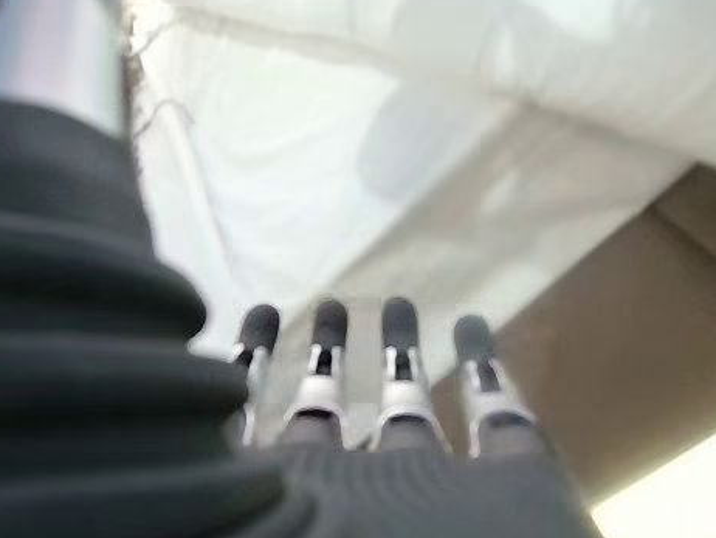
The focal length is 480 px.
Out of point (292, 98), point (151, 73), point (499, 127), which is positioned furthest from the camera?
point (151, 73)

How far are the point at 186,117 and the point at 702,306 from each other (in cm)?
70.0

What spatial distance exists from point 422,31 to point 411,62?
0.043 m

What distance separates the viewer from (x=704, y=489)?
462 mm

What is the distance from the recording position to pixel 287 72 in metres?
0.593

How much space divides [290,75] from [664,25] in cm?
40.7

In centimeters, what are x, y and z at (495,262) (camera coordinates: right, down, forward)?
(12.6, -0.7, 44.9)

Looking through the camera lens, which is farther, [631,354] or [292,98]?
[292,98]

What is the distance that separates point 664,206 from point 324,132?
310 millimetres

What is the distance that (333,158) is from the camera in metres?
0.468

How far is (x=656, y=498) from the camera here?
464 mm

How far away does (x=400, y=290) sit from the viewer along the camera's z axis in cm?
45.3

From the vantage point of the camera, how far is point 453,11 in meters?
0.366

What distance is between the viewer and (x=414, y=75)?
437 mm

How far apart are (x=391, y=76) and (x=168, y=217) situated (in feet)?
1.183

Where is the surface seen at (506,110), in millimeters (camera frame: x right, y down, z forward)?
(116, -125, 382)

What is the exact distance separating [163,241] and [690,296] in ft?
1.839

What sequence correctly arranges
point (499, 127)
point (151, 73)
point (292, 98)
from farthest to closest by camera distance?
point (151, 73) → point (292, 98) → point (499, 127)

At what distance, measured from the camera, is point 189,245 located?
1.882 feet

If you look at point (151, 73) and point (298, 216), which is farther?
point (151, 73)

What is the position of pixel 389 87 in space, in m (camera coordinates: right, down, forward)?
(0.030, -0.172, 0.452)

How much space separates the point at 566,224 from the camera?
0.433 meters

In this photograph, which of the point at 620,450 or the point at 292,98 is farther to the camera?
the point at 292,98
